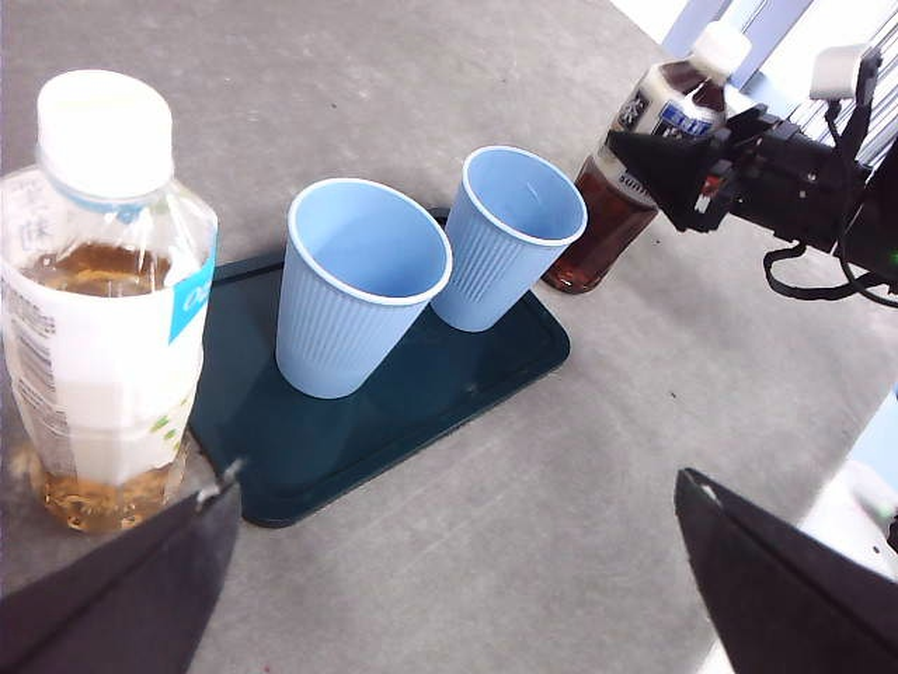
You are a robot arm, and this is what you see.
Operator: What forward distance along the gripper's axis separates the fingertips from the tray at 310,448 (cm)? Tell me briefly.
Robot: 20.9 cm ahead.
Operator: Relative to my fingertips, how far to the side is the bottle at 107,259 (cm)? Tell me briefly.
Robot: It's 9.9 cm left.
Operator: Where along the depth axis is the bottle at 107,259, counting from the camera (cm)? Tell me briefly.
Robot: Roughly 17.9 cm.
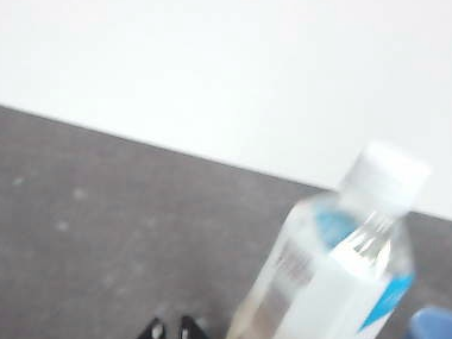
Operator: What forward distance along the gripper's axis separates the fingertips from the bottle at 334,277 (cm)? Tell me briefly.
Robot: 10.0 cm ahead.
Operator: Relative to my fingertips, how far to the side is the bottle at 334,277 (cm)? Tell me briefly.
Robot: It's 6.8 cm right.
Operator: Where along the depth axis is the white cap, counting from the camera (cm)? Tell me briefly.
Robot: Roughly 23.0 cm.
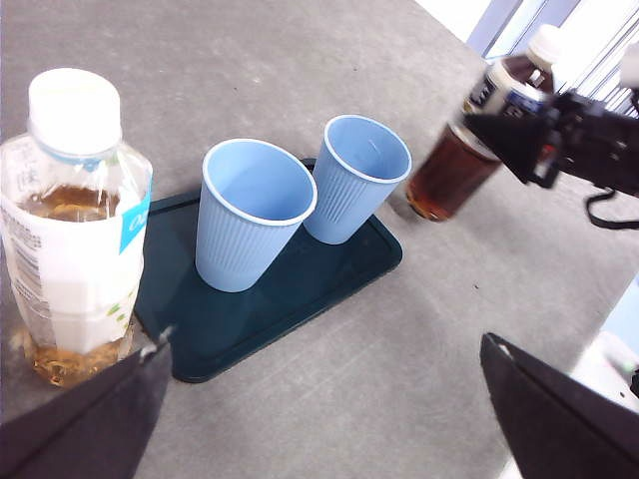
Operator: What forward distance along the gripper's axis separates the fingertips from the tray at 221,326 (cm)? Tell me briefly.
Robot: 21.2 cm ahead.
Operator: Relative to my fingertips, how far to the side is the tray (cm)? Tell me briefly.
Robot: It's 8.6 cm left.
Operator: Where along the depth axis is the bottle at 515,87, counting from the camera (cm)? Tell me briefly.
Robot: Roughly 40.1 cm.
